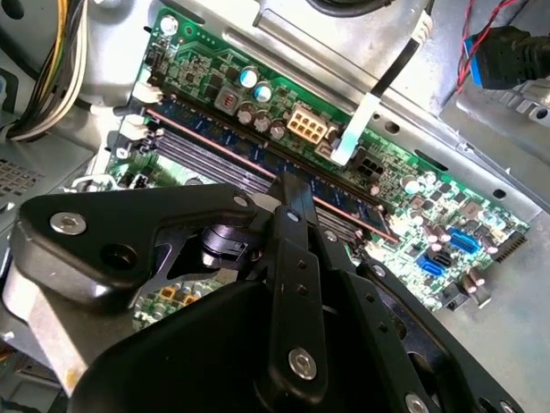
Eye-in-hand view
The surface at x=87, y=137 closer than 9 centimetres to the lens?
No
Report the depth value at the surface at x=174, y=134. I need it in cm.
18.6
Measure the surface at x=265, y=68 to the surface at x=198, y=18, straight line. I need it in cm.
3.9
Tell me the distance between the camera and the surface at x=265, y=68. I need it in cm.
17.3
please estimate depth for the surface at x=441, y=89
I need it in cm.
19.1
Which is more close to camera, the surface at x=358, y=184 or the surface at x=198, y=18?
surface at x=198, y=18
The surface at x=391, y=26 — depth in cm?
17.6
